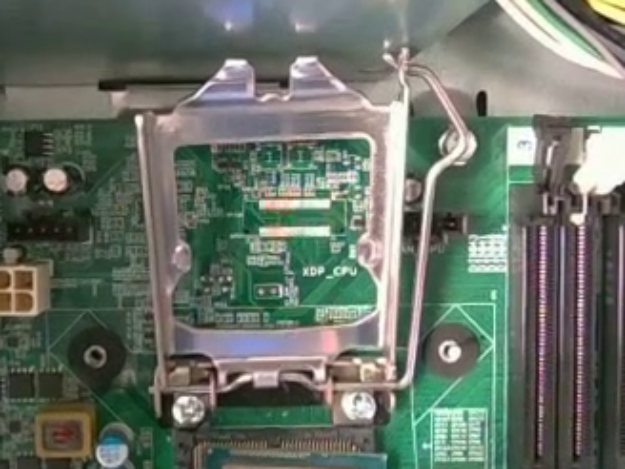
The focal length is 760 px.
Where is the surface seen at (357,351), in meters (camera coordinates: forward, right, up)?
(0.156, 0.009, -0.024)

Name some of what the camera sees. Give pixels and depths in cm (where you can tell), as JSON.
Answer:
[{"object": "black socket", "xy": [282, 435], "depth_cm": 15.7}, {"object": "thin wire lever", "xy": [431, 178]}]

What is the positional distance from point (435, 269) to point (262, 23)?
0.07 metres

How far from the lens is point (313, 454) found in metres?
0.16

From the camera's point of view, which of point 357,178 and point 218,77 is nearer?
point 218,77

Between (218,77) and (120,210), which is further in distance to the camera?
(120,210)

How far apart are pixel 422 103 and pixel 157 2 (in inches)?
3.24

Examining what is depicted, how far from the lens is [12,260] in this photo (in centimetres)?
14.8

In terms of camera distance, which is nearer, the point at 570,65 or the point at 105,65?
the point at 105,65

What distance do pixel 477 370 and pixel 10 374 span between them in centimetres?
9.8

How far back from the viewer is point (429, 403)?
163mm

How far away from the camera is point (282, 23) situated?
0.367ft

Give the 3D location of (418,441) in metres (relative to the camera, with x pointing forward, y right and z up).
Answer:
(0.163, 0.022, -0.044)

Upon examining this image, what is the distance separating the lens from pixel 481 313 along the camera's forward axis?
164 mm

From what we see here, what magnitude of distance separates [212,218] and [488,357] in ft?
0.22

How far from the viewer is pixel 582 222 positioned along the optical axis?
0.16m

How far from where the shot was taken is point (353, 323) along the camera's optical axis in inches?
6.07

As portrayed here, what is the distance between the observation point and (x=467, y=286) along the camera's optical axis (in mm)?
163
